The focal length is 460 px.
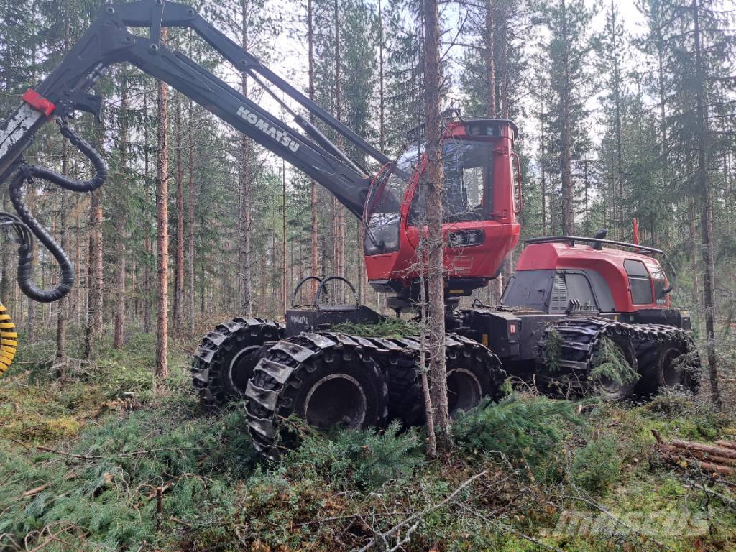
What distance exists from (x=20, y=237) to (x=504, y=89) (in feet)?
51.1

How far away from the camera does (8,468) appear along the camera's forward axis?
4.31 meters

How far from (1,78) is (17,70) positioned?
83 centimetres

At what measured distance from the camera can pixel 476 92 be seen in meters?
19.1

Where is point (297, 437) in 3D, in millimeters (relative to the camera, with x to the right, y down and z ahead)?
(-650, 1481, 4180)

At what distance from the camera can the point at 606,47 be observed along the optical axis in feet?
68.8

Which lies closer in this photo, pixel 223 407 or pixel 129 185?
pixel 223 407

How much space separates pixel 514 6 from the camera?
52.4 feet

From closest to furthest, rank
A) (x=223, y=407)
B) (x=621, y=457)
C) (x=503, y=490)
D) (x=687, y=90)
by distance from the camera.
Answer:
1. (x=503, y=490)
2. (x=621, y=457)
3. (x=223, y=407)
4. (x=687, y=90)

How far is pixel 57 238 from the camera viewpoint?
14906 millimetres

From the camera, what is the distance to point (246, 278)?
14859 mm

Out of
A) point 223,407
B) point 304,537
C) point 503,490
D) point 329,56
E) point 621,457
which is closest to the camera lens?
point 304,537

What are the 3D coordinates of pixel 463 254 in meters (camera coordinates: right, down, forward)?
(1.23, -0.28, 5.82)

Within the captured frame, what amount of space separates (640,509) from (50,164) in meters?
15.1

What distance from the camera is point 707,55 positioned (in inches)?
311

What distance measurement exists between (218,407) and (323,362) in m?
2.76

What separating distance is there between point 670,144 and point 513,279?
3.83 meters

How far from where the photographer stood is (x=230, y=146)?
2048 cm

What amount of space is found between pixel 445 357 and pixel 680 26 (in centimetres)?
942

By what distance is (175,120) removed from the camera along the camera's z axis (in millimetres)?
16922

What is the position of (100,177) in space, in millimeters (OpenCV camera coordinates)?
(-2884, -1060, 4918)

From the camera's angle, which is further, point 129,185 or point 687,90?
point 129,185

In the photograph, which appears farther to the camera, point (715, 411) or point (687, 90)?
point (687, 90)
